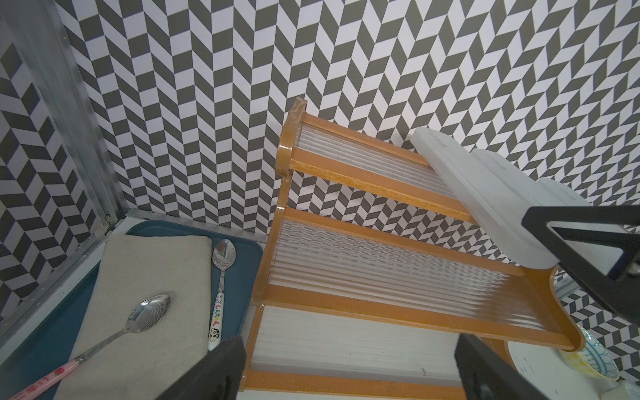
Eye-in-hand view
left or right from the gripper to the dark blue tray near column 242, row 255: Left.
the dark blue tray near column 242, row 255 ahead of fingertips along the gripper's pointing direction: 12 inches.
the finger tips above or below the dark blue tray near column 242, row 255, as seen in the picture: Below.
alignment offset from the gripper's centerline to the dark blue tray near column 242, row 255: Left by 7 inches, down by 7 inches.
